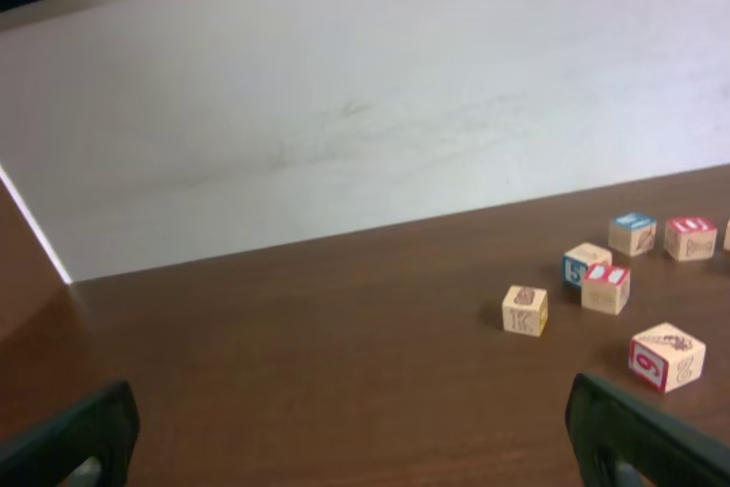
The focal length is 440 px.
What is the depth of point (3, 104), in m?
0.599
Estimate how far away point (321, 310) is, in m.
0.483
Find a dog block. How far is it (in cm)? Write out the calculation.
Pixel: (692, 232)
Edges: (690, 218), (690, 260)
Apparent size = 260 - 218 = 42 px
Physical size: about 4.0 cm
Distance from the camera = focal length * physical size / apparent size = 440 * 4.0 / 42 = 41.9 cm
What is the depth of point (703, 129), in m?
0.563
